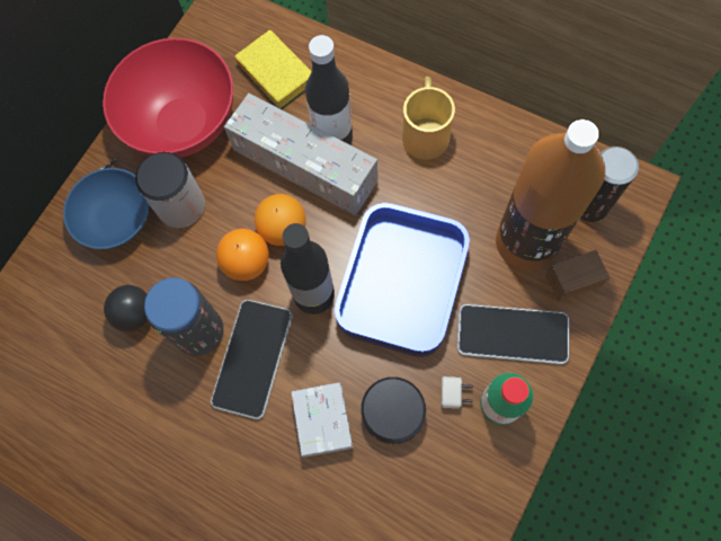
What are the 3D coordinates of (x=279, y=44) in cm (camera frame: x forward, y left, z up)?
(114.0, 12.7, 35.6)

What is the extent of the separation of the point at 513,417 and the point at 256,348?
1.165 feet

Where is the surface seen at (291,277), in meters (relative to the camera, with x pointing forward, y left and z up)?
(0.894, 0.086, -0.009)

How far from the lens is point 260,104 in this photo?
3.468 ft

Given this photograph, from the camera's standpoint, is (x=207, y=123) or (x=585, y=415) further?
(x=585, y=415)

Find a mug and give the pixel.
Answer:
[428,116]

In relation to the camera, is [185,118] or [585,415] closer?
[185,118]

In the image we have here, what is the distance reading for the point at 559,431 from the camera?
970 mm

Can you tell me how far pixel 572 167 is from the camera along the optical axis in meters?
0.79

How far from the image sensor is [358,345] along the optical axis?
1.01 metres

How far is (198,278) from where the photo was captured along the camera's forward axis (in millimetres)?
1052

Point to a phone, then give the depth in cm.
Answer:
(251, 360), 100.3 cm

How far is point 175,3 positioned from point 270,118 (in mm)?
491

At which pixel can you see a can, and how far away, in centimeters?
[170, 189], 97.7 centimeters

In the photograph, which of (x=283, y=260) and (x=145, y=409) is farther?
(x=145, y=409)

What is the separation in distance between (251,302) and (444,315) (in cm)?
27.2

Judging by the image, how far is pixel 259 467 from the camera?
0.96m

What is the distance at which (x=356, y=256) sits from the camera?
3.365 feet

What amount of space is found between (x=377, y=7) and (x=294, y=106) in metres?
0.65

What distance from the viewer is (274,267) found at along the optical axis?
3.457 ft
